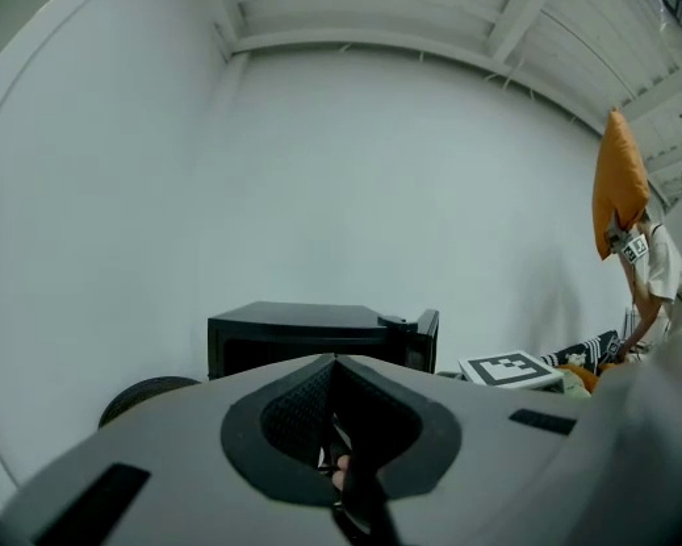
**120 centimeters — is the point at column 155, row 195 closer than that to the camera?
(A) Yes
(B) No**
(A)

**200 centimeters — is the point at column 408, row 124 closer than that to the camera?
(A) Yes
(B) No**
(A)

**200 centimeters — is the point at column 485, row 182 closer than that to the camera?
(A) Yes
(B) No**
(A)

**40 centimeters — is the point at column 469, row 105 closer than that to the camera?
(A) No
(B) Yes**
(A)

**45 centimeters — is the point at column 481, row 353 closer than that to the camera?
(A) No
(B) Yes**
(A)

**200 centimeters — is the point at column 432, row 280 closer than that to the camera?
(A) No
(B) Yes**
(B)

